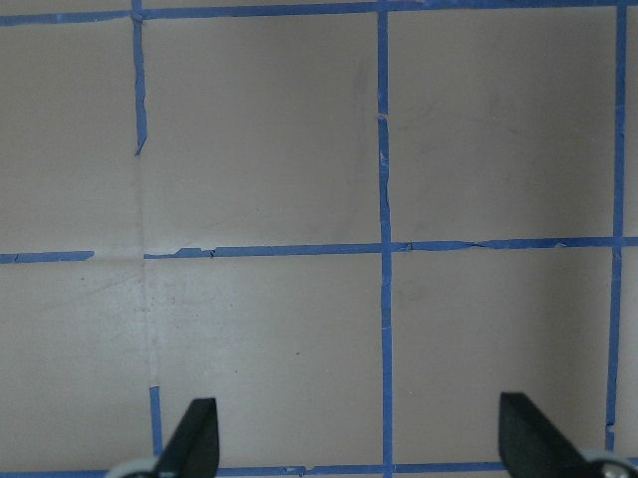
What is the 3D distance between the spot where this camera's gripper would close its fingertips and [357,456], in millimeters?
380

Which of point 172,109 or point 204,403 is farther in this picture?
point 172,109

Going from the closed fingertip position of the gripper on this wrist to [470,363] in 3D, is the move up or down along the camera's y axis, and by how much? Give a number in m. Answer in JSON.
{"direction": "down", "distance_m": 0.074}

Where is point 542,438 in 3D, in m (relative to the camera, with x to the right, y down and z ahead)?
(0.055, 0.050, 0.116)

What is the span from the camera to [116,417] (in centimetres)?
49.5

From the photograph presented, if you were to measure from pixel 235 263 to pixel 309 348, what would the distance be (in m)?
0.118

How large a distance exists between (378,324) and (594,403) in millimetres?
246

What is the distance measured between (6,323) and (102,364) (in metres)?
0.110

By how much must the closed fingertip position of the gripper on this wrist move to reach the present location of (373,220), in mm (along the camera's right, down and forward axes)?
(42, -77, 314)

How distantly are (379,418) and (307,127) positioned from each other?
1.028 ft

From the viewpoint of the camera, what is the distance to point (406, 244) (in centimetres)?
47.6

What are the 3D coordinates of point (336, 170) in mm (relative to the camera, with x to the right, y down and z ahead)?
(16, -69, 470)

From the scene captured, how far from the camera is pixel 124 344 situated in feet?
1.600

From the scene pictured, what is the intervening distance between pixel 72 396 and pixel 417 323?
0.374m

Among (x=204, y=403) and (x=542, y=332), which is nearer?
(x=204, y=403)

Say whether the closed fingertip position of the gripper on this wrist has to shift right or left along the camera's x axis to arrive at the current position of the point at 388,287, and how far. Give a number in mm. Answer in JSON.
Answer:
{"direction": "right", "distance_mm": 58}

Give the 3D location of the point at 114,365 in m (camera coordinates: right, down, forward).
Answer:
(-0.219, 0.134, 0.490)

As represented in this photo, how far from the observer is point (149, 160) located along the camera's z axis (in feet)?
1.545

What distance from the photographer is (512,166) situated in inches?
18.45

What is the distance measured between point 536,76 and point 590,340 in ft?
0.910

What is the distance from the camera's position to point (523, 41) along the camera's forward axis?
458 mm

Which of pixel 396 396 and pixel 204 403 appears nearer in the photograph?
pixel 204 403

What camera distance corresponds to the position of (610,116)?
1.520 feet

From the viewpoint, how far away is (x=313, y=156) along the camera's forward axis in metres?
0.469

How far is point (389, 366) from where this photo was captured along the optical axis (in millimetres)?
487
